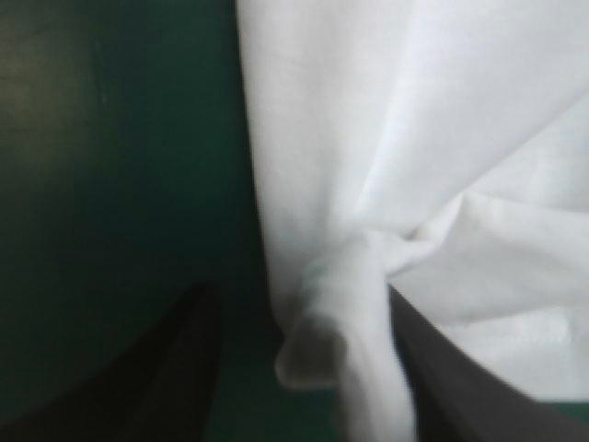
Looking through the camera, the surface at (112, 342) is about 0.13 m away.
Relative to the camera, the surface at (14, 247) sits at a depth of 0.12 m.
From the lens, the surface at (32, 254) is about 0.12 m away.
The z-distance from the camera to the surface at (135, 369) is 0.08 m.
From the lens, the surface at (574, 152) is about 0.11 m away.
